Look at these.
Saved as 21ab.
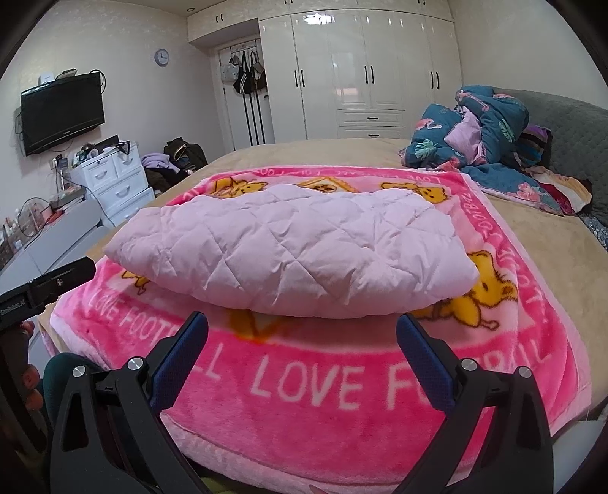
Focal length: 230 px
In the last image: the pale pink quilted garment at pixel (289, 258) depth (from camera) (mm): 269
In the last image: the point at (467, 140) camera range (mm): 751
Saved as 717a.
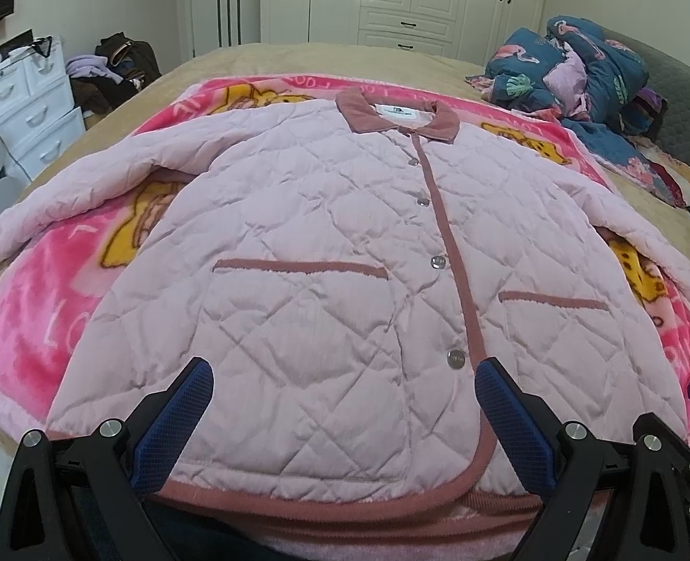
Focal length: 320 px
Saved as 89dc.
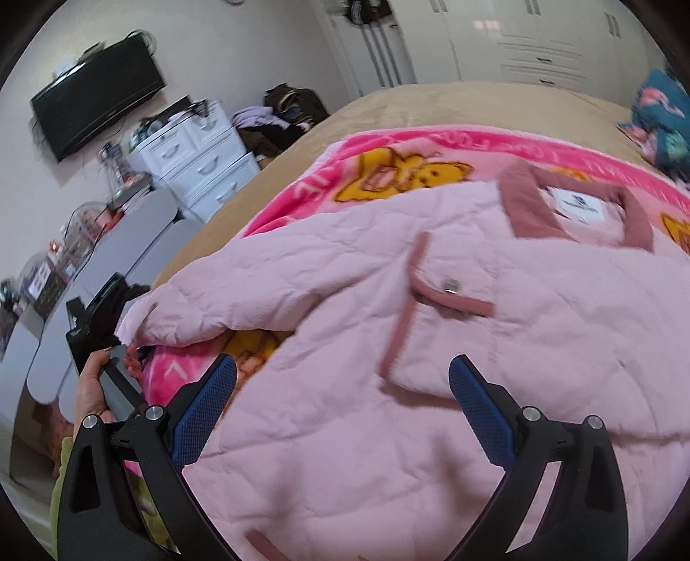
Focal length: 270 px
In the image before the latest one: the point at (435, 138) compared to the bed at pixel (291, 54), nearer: point at (435, 138)
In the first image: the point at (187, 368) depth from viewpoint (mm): 84
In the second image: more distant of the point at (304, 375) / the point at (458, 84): point at (458, 84)
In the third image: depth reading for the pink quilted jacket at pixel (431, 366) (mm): 163
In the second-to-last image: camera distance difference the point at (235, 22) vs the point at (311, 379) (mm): 2061
